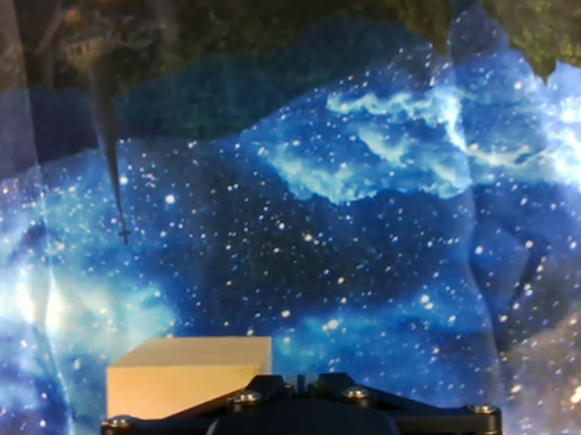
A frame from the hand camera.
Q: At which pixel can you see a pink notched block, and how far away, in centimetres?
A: I don't see the pink notched block anywhere in the frame.
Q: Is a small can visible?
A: Nope
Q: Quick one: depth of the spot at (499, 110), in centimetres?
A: 29.0 centimetres
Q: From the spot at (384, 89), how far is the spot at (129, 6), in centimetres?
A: 12.8 centimetres
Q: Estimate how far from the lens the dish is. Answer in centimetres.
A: I can't tell, because I don't see any dish.
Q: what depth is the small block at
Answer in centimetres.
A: 24.0 centimetres
